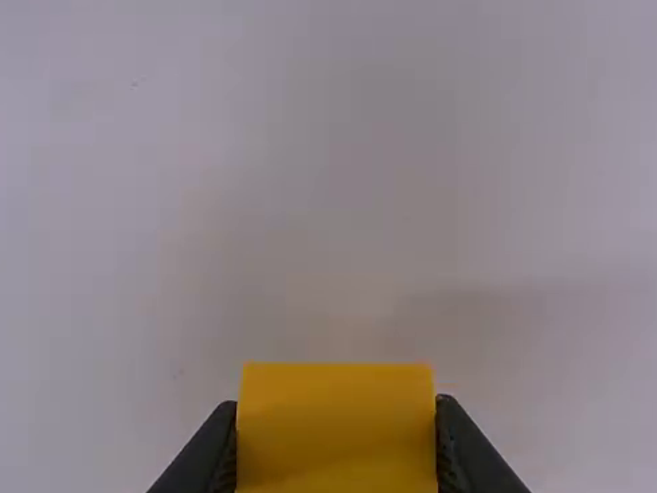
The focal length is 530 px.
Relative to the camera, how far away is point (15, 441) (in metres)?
0.127

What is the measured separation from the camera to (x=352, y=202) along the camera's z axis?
110 mm

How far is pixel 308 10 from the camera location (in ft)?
0.324

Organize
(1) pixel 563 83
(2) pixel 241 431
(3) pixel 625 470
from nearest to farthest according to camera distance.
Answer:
(2) pixel 241 431, (1) pixel 563 83, (3) pixel 625 470

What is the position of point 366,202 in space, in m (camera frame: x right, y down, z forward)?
(0.008, -0.009, 0.110)

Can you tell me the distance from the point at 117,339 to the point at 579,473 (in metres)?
0.117

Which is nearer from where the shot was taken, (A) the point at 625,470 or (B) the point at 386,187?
(B) the point at 386,187

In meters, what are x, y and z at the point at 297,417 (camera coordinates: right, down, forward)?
(-0.005, 0.027, 0.084)

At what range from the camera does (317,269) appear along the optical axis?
11.5 cm

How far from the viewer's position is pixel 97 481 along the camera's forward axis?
0.431ft

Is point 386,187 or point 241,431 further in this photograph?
point 386,187

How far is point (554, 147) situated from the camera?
107 mm

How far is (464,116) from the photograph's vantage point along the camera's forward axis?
105 millimetres

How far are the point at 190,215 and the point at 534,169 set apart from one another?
0.072 metres

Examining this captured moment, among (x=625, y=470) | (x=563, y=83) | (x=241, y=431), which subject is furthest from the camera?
(x=625, y=470)

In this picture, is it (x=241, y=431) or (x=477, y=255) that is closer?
(x=241, y=431)

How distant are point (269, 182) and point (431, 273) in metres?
0.040

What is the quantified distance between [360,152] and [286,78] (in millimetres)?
21

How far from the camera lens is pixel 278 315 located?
0.118m

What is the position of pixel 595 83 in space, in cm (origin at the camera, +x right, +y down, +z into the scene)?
(5.3, -3.2, 10.3)

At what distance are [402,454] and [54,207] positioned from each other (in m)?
0.085

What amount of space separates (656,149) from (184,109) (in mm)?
97

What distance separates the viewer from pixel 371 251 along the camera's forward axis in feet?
0.373
